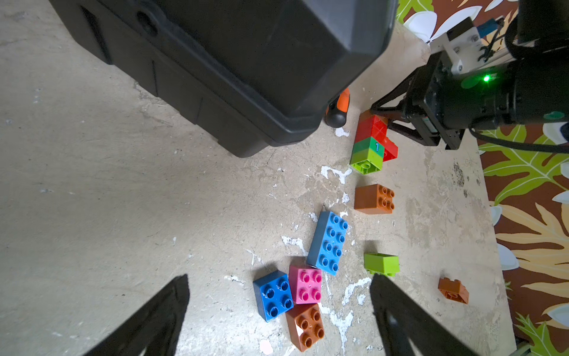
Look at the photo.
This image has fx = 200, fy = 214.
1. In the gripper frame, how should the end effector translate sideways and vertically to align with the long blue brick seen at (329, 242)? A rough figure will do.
Right 6 centimetres and down 9 centimetres.
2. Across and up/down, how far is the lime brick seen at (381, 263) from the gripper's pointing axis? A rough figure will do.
Right 13 centimetres and down 13 centimetres.
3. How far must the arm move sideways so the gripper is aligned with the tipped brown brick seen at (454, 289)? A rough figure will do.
Right 29 centimetres.
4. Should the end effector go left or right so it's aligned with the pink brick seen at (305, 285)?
Right.
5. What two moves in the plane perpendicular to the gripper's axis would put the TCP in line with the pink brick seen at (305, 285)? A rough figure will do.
Right 2 centimetres and down 11 centimetres.
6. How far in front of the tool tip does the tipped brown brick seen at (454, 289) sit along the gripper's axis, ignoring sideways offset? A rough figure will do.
About 16 centimetres.
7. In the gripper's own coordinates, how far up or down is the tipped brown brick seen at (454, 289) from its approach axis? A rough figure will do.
Down 23 centimetres.
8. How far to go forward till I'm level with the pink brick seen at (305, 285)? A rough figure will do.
About 8 centimetres.
